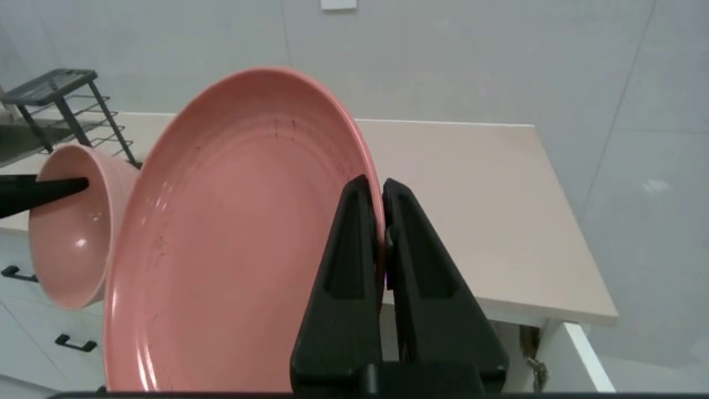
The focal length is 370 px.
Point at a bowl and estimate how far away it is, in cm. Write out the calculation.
Pixel: (68, 226)
Opposite edges: (52, 299), (95, 150)
Size in the image = √((95 − 52)² + (299 − 150)²) = 155 px
Actual size ≈ 14.7 cm
Distance from the camera = focal length × actual size / size in the image = 370 × 14.7 / 155 = 35.1 cm
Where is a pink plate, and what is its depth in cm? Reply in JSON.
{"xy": [232, 244], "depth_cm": 17.5}
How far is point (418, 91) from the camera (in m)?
0.900
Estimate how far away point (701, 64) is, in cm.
73.9
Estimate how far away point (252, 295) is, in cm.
16.3
